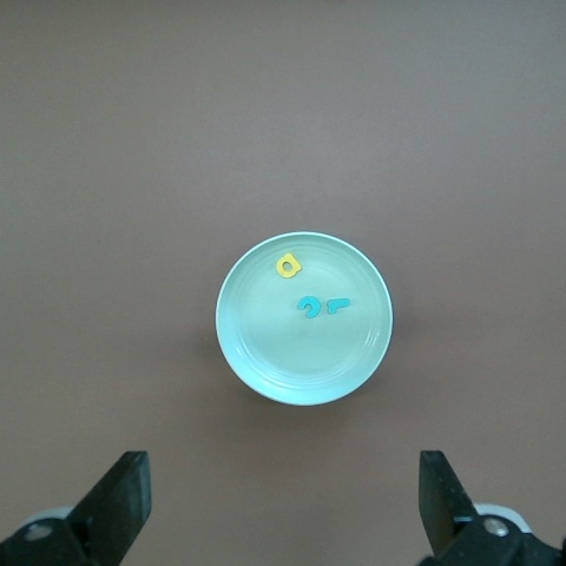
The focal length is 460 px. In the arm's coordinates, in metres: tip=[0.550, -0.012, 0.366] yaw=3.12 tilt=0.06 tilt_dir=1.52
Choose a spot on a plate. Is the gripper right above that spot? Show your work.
Plate: pixel (304, 317)
Going straight down, the gripper lands at: (306, 295)
Error right in the image: about -0.002 m
Error up in the image: about -0.026 m
Image right, in the arm's axes = (cos(yaw), sin(yaw)) = (cos(3.12), sin(3.12)) = (-1.000, 0.022)
Image up, in the arm's axes = (-sin(yaw), cos(yaw)) = (-0.022, -1.000)
Move = error right * image right + error up * image up = -0.002 * (-1.000, 0.022) + (-0.026) * (-0.022, -1.000) = (0.003, 0.026) m
Target = tip + move = (0.550, -0.012) + (0.003, 0.026) = (0.553, 0.014) m
Distance to move = sqrt(0.003^2 + 0.026^2) = 0.026 m
Lined up (within 0.02 m)? 0.026 >= 0.02, so no
